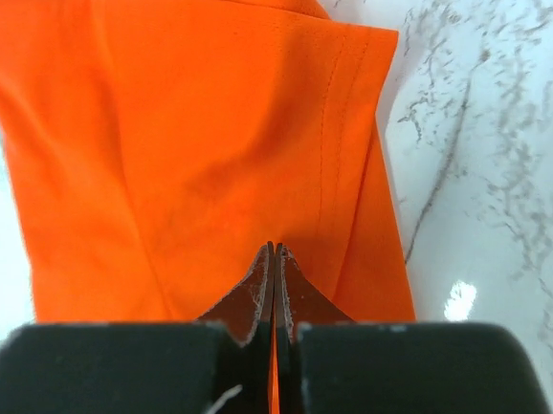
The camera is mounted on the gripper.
point column 509, row 174 z distance from camera: 0.14 metres
point column 197, row 167 depth: 0.16 metres
viewer distance to point column 142, row 35: 0.16 metres
distance between point column 240, row 204 and point column 23, row 276: 0.16 metres
point column 240, row 204 camera range: 0.16 metres
nearer of point column 470, row 35 and point column 23, row 276: point column 470, row 35
viewer distance to point column 527, row 301: 0.14 metres
point column 509, row 174 ↔ point column 527, row 301 distance: 0.05 metres
